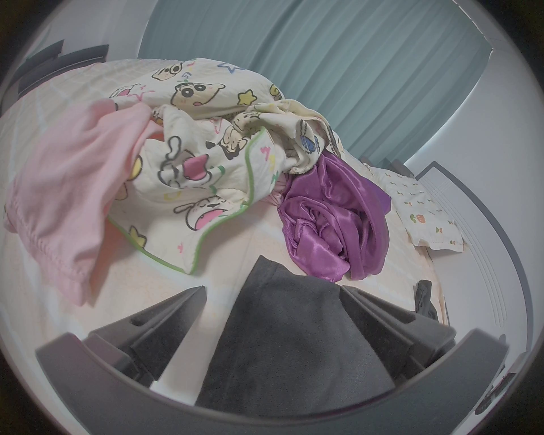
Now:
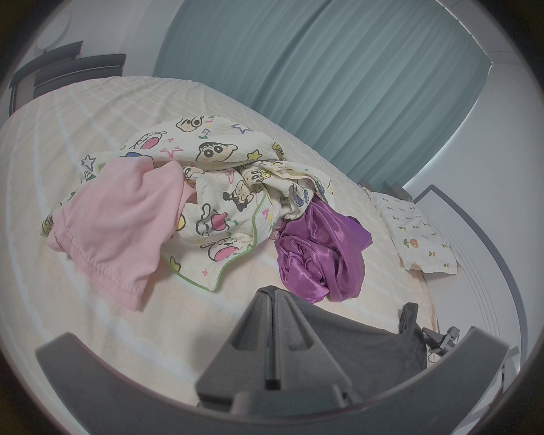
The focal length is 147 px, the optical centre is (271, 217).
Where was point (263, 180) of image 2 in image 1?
[259, 115]
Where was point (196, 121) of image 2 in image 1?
[176, 68]
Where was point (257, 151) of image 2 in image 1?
[250, 92]
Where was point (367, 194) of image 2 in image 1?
[368, 169]
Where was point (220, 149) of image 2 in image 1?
[202, 88]
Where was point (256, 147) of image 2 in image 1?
[250, 87]
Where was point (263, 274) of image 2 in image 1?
[264, 249]
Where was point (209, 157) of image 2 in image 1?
[188, 97]
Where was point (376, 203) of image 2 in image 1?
[379, 178]
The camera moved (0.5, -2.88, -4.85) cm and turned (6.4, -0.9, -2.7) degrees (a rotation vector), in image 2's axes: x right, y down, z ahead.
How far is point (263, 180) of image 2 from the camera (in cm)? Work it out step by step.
Same point in image 1: (259, 115)
Lens distortion: too large to triangulate
Estimated depth ≈ 15.9 cm
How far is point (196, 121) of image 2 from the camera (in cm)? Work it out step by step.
Same point in image 1: (176, 68)
Lens distortion: too large to triangulate
Estimated depth ≈ 17.0 cm
